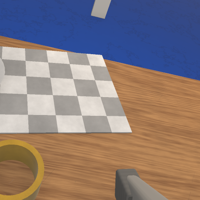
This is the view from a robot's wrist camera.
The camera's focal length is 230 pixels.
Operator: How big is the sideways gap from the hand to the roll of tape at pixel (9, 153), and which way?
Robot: 7.1 cm left
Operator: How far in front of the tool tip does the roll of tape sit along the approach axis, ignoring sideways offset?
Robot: 24.6 cm
